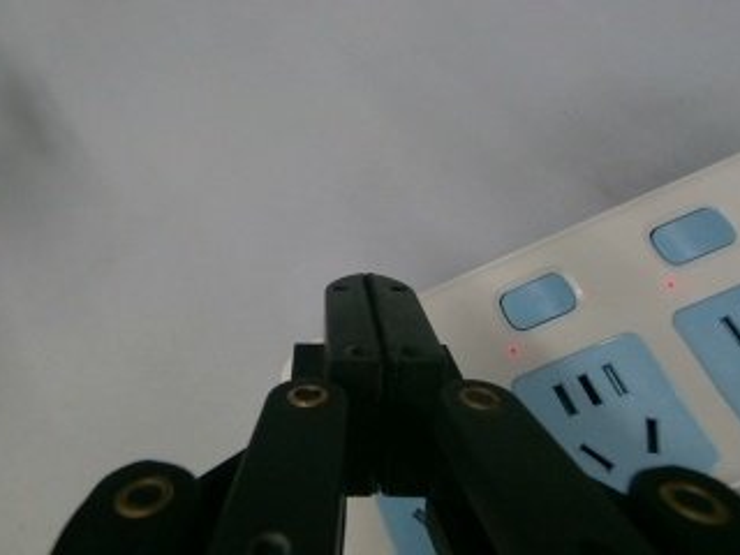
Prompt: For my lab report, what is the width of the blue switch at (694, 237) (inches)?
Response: 0.4 in, roughly.

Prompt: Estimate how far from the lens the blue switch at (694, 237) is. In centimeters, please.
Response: Its depth is about 12.7 cm.

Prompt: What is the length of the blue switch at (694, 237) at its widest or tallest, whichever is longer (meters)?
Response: My estimate is 0.018 m.

